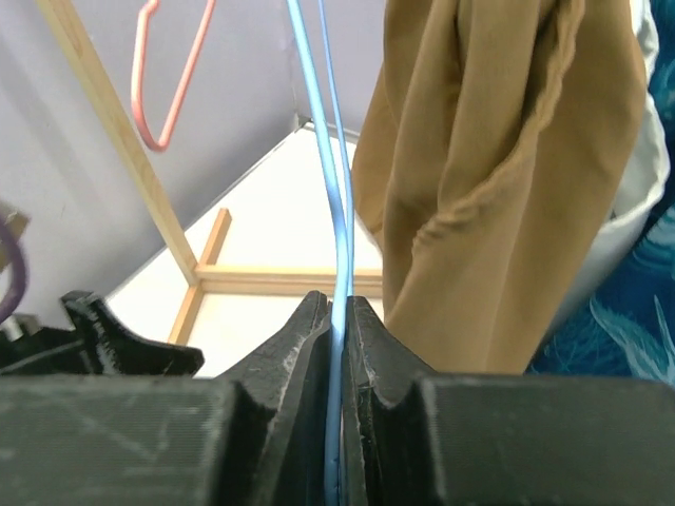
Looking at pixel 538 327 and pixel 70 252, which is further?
pixel 70 252

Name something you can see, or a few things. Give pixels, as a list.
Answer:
- blue hanger (334,189)

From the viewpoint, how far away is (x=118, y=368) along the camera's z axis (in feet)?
0.847

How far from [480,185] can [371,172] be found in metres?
0.484

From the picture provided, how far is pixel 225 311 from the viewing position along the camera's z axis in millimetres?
587

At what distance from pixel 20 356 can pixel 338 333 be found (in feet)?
0.672

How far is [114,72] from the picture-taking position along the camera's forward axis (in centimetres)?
55.4

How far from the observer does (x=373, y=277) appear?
556mm

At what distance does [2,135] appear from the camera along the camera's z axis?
18.80 inches

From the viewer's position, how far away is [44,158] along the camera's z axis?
52.4 cm

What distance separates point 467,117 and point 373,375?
0.077 meters

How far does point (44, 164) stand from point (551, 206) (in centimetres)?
55.6

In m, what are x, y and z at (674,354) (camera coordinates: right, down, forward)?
(0.153, 0.046, 0.203)

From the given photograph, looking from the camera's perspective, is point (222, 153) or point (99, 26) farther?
point (222, 153)

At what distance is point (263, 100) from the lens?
801 millimetres

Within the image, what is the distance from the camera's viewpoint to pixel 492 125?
12.1cm

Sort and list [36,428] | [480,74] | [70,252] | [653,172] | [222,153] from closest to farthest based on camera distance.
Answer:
1. [36,428]
2. [480,74]
3. [653,172]
4. [70,252]
5. [222,153]

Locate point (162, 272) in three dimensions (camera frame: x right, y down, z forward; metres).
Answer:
(-0.246, 0.027, 0.642)
